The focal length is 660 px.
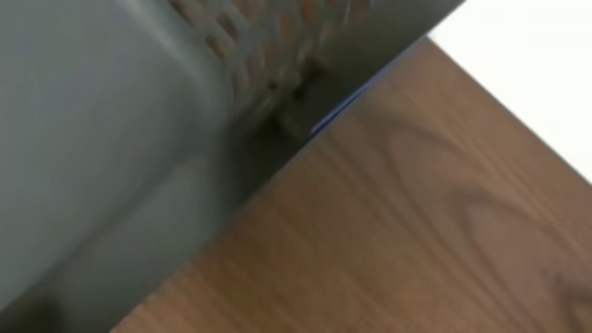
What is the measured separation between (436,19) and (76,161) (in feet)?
0.83

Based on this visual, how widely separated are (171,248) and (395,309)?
1.134 ft

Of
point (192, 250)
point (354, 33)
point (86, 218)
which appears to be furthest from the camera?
point (86, 218)

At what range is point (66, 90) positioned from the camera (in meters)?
0.39

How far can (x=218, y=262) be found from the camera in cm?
43.0

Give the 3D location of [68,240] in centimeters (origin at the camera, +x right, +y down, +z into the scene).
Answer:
(-12.7, 4.1, 36.3)

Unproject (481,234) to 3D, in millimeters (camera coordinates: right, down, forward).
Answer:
(141, 52, 511)

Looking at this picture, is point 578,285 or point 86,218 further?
point 578,285

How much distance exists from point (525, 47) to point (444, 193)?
13.0 cm

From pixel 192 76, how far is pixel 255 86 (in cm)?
5.3

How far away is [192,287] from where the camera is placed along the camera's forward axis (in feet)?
1.37

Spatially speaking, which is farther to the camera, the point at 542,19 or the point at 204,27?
the point at 542,19

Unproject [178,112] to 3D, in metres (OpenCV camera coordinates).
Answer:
(-0.074, -0.034, 0.410)

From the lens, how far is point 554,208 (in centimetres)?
54.6

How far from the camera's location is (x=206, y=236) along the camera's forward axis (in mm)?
148

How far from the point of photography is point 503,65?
1.773 ft

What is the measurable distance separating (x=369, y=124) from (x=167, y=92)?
0.17 metres

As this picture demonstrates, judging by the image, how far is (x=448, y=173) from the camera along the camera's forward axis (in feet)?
1.71

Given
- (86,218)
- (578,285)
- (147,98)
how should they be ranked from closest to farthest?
1. (86,218)
2. (147,98)
3. (578,285)

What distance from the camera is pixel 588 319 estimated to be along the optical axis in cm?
52.0

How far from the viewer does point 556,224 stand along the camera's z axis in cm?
54.1

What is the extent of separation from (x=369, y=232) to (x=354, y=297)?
4.9 centimetres

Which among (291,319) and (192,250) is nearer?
(192,250)
